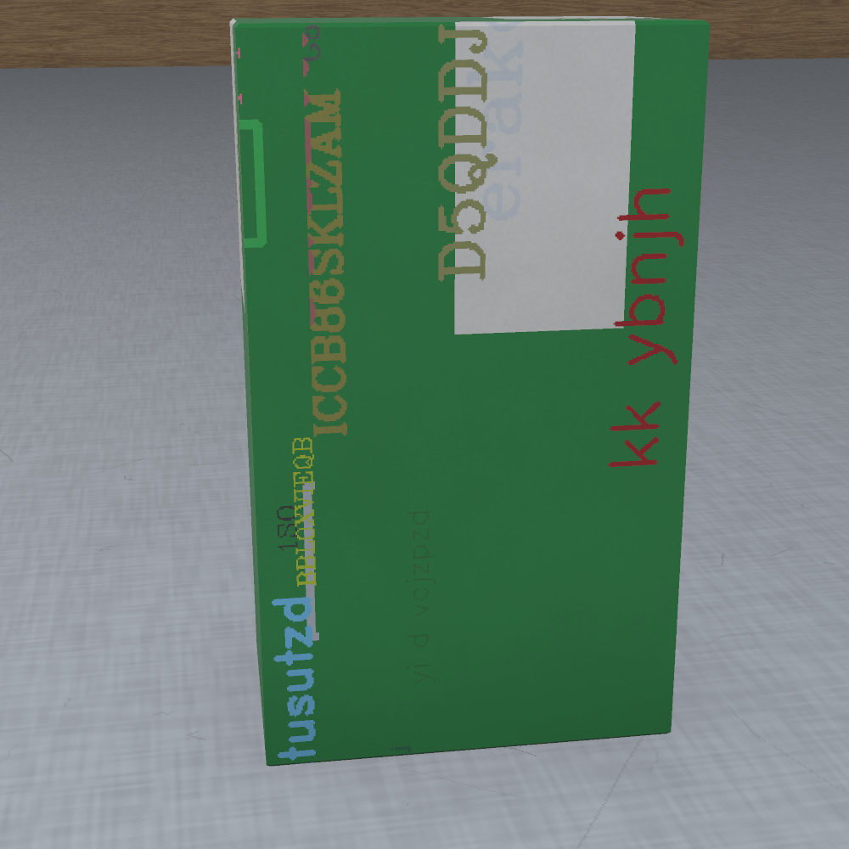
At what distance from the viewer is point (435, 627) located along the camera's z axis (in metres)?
0.300

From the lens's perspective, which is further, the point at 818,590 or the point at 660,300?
the point at 818,590

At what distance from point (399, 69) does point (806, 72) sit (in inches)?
113.77

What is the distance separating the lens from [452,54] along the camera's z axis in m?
0.265

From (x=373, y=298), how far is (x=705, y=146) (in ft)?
4.361

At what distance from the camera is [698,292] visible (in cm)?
78.6

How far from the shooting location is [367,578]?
0.965ft

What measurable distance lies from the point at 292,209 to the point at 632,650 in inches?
4.87

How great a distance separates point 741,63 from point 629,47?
3268 millimetres

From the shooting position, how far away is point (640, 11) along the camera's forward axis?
3471 mm

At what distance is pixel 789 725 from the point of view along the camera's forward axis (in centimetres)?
32.1

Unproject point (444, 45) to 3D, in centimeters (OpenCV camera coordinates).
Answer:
(0.4, -7.2, 26.4)

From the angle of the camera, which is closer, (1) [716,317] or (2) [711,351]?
(2) [711,351]

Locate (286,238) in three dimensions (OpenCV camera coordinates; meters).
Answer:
(-0.027, -0.036, 0.270)

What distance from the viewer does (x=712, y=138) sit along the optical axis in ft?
5.298

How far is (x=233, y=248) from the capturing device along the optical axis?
0.928 metres

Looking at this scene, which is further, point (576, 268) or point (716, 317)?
point (716, 317)
